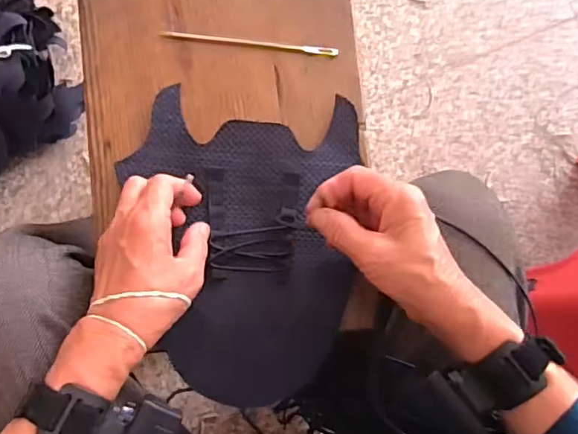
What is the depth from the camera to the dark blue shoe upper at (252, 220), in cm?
42.9
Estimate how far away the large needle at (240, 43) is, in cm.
45.5
